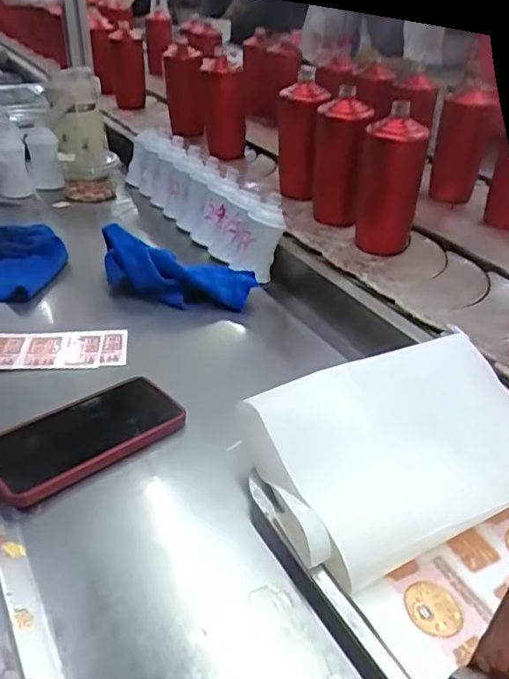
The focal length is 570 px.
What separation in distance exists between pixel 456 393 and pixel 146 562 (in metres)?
0.326

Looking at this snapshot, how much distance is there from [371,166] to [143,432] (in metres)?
0.529

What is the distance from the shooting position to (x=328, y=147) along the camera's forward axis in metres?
0.886

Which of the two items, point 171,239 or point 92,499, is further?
point 171,239

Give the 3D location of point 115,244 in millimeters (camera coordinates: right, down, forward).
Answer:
(-182, -125, 751)

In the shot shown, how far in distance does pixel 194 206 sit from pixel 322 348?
441 mm

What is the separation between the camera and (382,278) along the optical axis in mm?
773

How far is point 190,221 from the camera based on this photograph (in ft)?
3.158

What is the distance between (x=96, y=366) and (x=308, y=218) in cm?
48.3

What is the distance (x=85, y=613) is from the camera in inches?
14.69

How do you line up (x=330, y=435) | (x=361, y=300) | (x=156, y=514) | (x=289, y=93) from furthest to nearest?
(x=289, y=93)
(x=361, y=300)
(x=330, y=435)
(x=156, y=514)

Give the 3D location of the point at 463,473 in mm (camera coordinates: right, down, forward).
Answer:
(208, 133, 553)

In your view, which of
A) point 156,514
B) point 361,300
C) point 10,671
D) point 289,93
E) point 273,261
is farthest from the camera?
point 289,93

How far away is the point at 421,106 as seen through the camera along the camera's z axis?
0.985 metres

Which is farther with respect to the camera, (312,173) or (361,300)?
(312,173)

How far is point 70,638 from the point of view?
0.357 m

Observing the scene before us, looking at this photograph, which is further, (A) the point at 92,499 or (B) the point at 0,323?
(B) the point at 0,323

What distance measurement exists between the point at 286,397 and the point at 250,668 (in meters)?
0.219

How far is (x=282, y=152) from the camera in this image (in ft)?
3.264

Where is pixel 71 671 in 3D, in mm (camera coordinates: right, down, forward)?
(-111, 202, 341)

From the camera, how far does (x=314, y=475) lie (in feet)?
1.762

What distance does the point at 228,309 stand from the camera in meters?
0.757

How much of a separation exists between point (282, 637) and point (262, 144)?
3.706 ft
